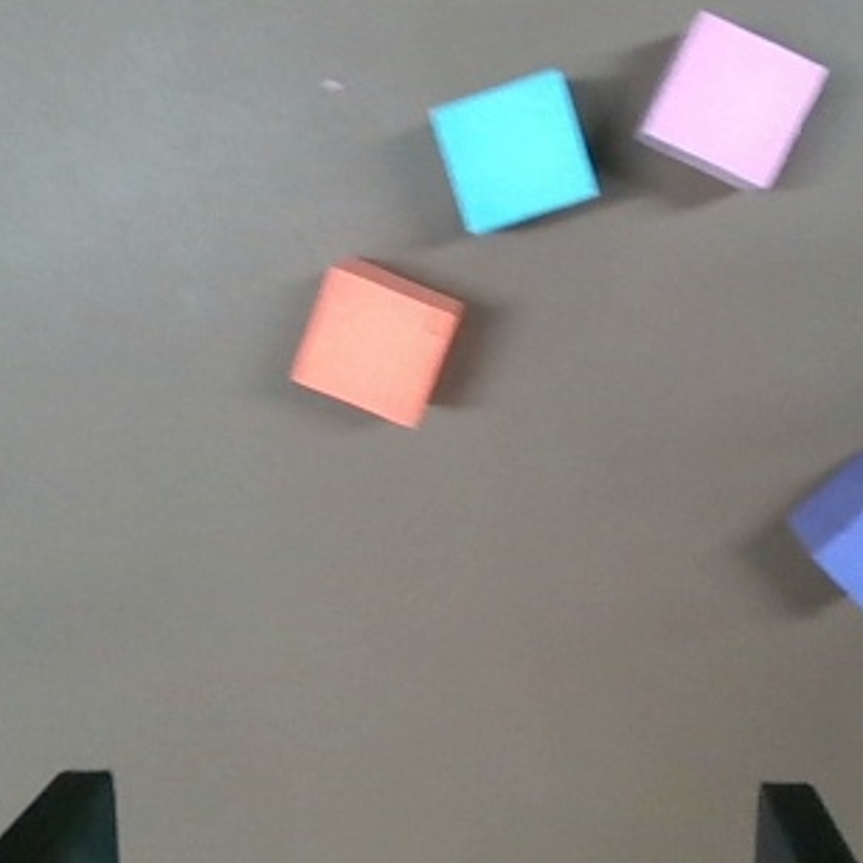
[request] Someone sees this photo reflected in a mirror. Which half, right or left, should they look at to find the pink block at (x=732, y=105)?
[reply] Left
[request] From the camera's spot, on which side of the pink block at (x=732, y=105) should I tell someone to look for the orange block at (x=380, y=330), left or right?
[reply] Left
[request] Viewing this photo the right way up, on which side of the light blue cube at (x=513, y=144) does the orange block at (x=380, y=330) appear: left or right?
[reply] Left
